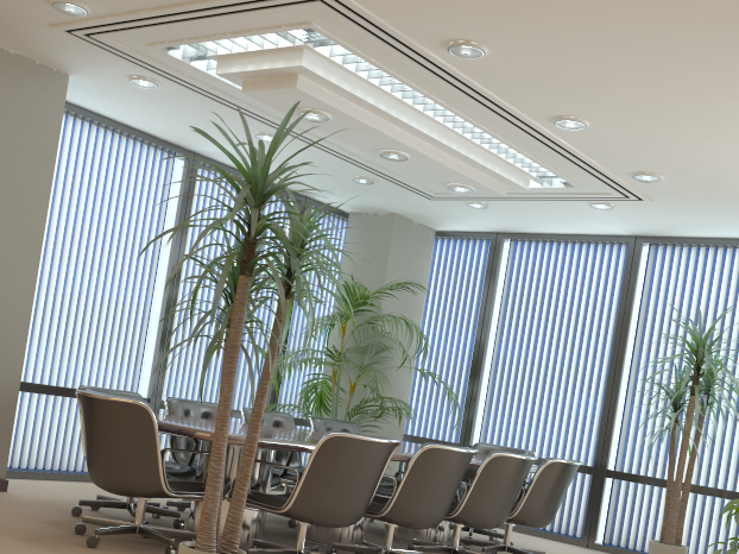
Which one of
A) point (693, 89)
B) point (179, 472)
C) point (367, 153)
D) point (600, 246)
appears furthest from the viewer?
point (600, 246)

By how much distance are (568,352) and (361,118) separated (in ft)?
14.8

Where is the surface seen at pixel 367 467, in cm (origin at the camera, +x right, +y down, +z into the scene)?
(-1, 107, 580)

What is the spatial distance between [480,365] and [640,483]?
6.87ft

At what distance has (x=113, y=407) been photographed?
5.60m

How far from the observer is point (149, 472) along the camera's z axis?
18.4 ft

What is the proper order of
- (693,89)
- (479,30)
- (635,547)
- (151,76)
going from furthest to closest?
(635,547)
(151,76)
(693,89)
(479,30)

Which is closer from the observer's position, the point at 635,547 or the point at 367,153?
the point at 367,153

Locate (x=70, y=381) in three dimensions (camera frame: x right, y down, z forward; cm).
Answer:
(-252, 87, 868)

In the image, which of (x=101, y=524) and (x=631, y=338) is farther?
(x=631, y=338)

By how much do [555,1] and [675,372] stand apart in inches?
187

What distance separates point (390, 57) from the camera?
6.30m

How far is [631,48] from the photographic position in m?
5.62

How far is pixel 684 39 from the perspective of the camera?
17.8 feet

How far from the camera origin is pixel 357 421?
1079 centimetres

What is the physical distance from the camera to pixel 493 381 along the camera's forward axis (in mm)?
11103

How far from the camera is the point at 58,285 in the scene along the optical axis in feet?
28.0

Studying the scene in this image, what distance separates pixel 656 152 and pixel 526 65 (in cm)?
175

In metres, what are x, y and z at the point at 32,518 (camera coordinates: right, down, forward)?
(-2.09, 1.49, 6.27)

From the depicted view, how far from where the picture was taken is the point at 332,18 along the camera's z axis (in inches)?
229

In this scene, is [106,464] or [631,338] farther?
[631,338]

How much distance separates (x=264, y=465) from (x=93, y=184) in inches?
136

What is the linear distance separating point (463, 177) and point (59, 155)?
327 cm
